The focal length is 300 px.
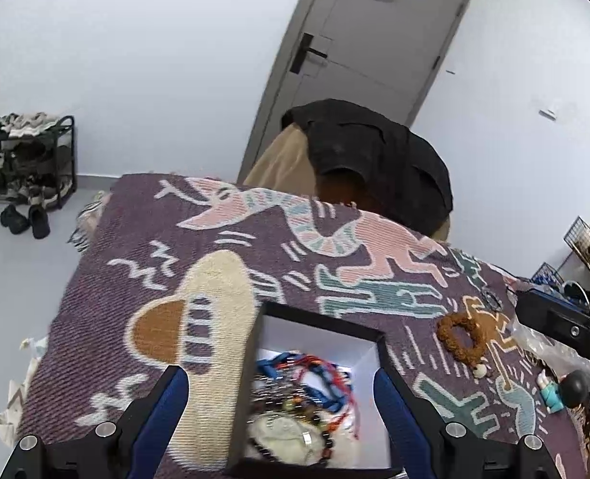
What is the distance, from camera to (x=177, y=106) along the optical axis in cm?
137.8

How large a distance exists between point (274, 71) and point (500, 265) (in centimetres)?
137.6

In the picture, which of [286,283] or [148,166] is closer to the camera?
[286,283]

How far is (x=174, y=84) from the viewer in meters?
1.298

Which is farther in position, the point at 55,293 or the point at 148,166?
the point at 148,166

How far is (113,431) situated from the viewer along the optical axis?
59 millimetres

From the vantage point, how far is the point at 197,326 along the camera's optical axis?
0.767ft

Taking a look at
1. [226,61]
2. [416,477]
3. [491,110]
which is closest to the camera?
[416,477]

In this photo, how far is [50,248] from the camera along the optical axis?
1.062m

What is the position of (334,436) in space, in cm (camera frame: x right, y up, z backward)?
(3.1, -14.3, -18.2)

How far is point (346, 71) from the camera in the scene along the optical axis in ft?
4.667

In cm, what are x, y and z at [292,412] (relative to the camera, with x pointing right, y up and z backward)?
(-0.1, -12.3, -18.6)

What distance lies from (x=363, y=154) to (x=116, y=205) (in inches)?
19.78

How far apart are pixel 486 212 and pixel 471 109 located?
0.557 metres

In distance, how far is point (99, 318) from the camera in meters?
0.196

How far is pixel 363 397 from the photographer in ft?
0.686

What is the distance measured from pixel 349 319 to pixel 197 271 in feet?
0.547

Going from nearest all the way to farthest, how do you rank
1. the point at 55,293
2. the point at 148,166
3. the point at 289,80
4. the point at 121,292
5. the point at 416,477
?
the point at 416,477 → the point at 121,292 → the point at 55,293 → the point at 289,80 → the point at 148,166

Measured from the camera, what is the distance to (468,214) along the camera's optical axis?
119.0 centimetres

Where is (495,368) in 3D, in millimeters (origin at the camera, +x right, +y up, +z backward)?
(300, -173, -331)

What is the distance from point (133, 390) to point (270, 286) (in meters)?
0.174

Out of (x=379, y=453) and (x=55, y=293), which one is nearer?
(x=379, y=453)

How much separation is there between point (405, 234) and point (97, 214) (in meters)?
0.475
